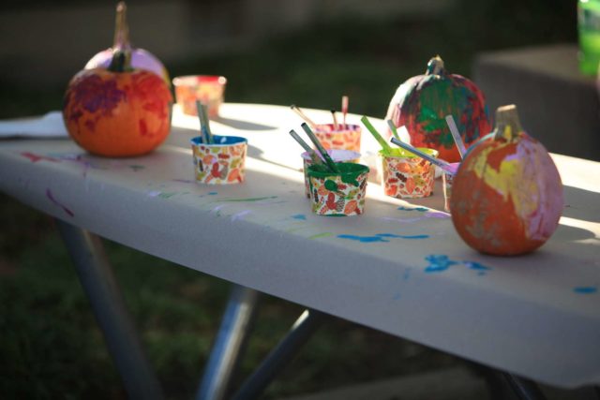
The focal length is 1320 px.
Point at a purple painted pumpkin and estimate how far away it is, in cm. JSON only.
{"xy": [434, 109], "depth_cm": 201.8}
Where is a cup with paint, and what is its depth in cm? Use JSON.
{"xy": [217, 154], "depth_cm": 197.1}
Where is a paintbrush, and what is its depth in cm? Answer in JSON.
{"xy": [424, 155], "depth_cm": 181.5}
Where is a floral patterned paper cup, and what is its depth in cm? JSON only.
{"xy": [337, 189], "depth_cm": 179.9}
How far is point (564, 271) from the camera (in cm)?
161.2
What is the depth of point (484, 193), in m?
1.649
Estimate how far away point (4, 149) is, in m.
2.246
